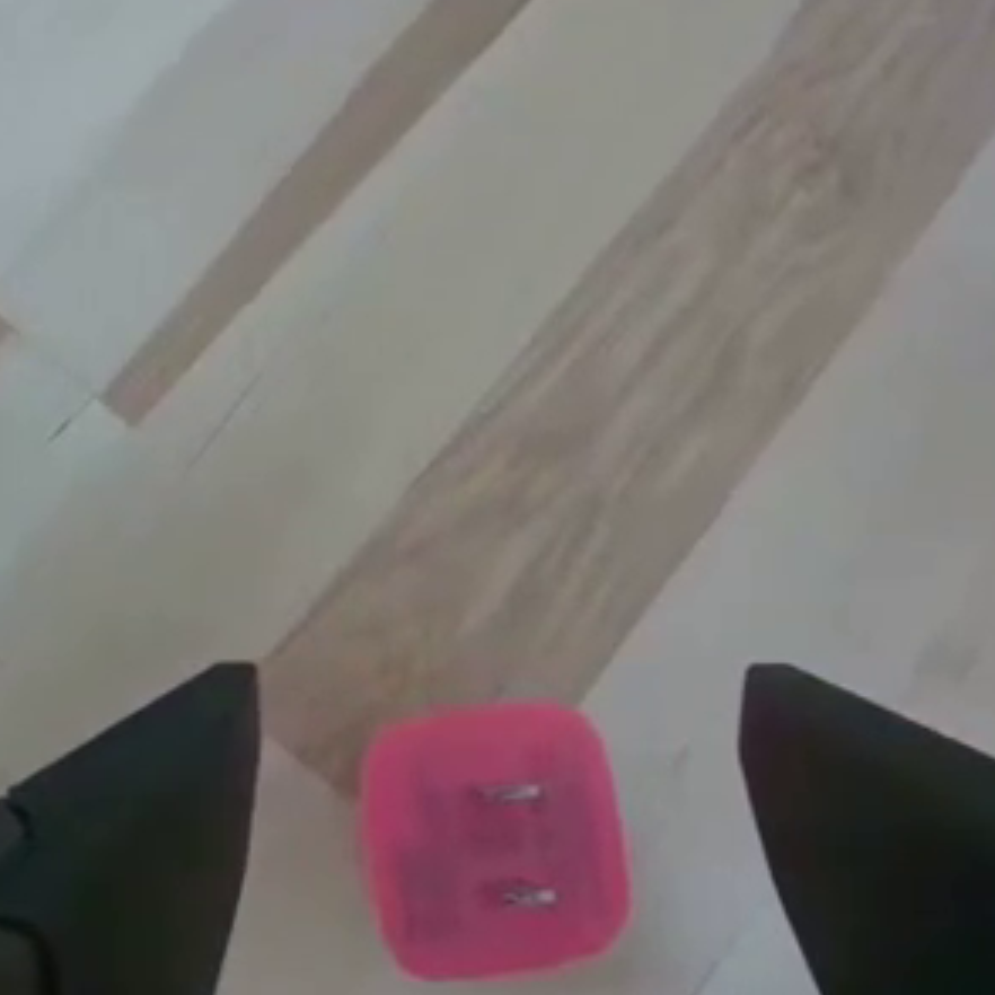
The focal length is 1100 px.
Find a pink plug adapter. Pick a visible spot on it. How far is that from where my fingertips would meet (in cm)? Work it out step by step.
Where the fingertips would meet: at (503, 702), depth ≈ 10.9 cm
Pink plug adapter: at (489, 841), depth ≈ 14.3 cm
Ahead = object depth - fingertip depth = 14.3 - 10.9 = 3.4 cm
Right of the fingertips ≈ 0.1 cm
Down from the fingertips ≈ 2.4 cm
Straight-line distance = √(ahead² + right² + down²) = √(3.4² + 0.1² + 2.4²) = 4.2 cm
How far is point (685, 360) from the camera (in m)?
0.204
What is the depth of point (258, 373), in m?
0.196
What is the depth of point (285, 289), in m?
0.200
